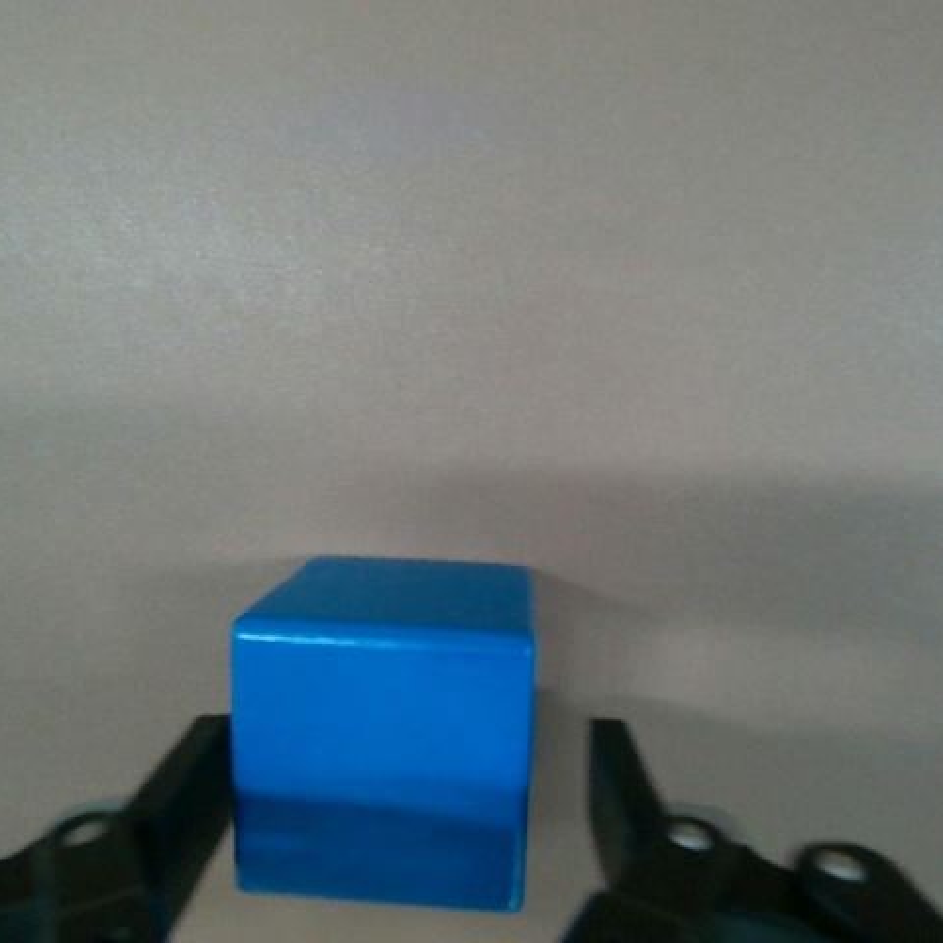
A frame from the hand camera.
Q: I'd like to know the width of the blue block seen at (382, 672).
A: Around 4.9 cm
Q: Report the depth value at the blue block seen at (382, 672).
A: Around 12.4 cm
